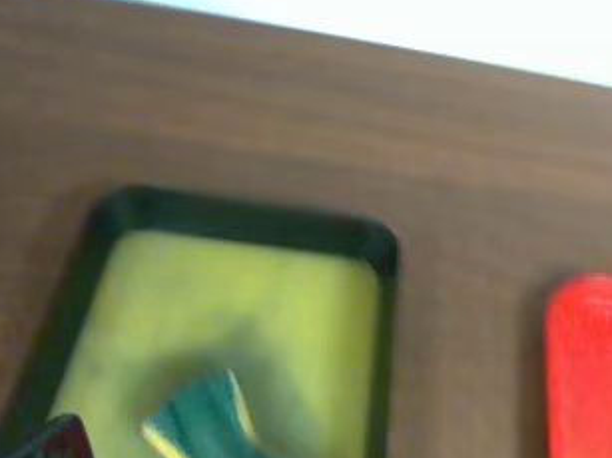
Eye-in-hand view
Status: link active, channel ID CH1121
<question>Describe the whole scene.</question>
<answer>A tray with a dark rim and yellow-green base sits on a brown surface with a wood-like grain, holding a dark green item with yellow edges. Part of a bright red object with a rounded corner shows at the right edge, and a pale area lies beyond the surface at the top. The image is blurry, and a small dark, reddish shape is visible in the bottom left corner.</answer>
<question>Can you tell how far the black-rimmed yellow-green tray at (x=258, y=285) is from the camera? Round it.</question>
<answer>about 43 centimetres</answer>
<question>Point (x=579, y=50) — depth? Round it.</question>
<answer>about 56 centimetres</answer>
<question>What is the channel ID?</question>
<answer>The channel ID is CH1121.</answer>
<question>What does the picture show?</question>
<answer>A blurry view of a dark-rimmed tray with a yellow-green base on a brown wood-look surface, with a green and yellow item in the tray and part of a red object at the right.</answer>
